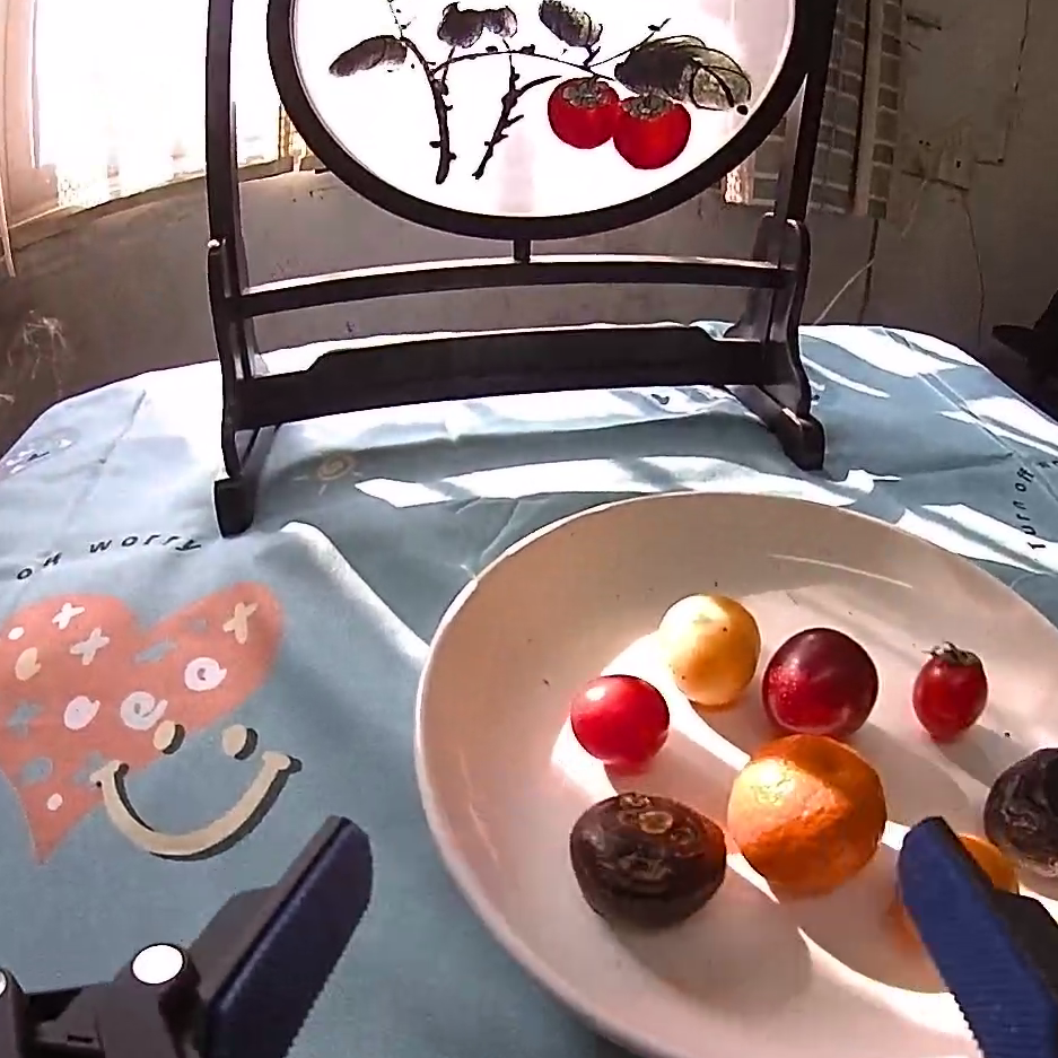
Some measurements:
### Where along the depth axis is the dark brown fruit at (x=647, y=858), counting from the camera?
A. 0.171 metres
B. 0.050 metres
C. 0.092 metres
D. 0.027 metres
A

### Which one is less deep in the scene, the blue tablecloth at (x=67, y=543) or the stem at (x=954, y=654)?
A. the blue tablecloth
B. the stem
B

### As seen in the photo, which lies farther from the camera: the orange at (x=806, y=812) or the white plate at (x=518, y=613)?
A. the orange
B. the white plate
B

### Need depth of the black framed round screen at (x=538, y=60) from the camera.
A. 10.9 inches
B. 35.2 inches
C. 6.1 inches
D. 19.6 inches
A

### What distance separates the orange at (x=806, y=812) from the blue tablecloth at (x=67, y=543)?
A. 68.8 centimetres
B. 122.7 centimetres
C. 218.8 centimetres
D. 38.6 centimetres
D

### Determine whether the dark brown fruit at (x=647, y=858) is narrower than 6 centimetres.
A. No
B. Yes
B

